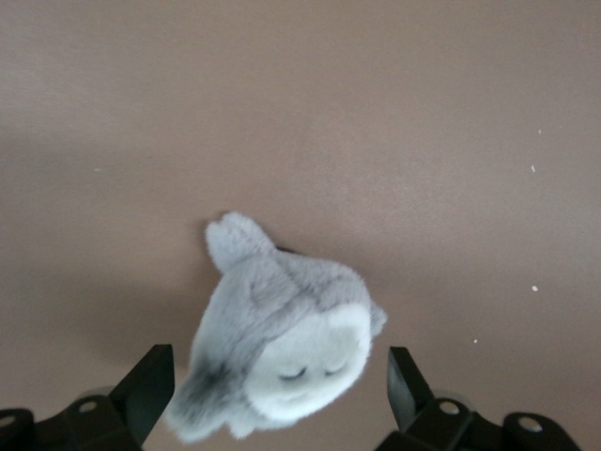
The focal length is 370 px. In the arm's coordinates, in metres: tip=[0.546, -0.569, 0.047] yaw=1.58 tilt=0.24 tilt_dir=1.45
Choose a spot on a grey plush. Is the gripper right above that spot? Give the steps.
Grey plush: pixel (282, 338)
Spot straight below the gripper: (280, 367)
Gap right in the image: about 0.001 m
Gap up in the image: about 0.015 m
Image right, in the arm's axes = (cos(yaw), sin(yaw)) = (cos(1.58), sin(1.58)) = (-0.009, 1.000)
Image up, in the arm's axes = (-sin(yaw), cos(yaw)) = (-1.000, -0.009)
Move = gap right * image right + gap up * image up = 0.001 * (-0.009, 1.000) + 0.015 * (-1.000, -0.009) = (-0.015, 0.001) m
New position = tip + move = (0.546, -0.569) + (-0.015, 0.001) = (0.531, -0.568) m
Length of the move = sqrt((-0.015)^2 + 0.001^2) = 0.015 m
Lined up (within 0.02 m)? 0.015 < 0.02, so yes
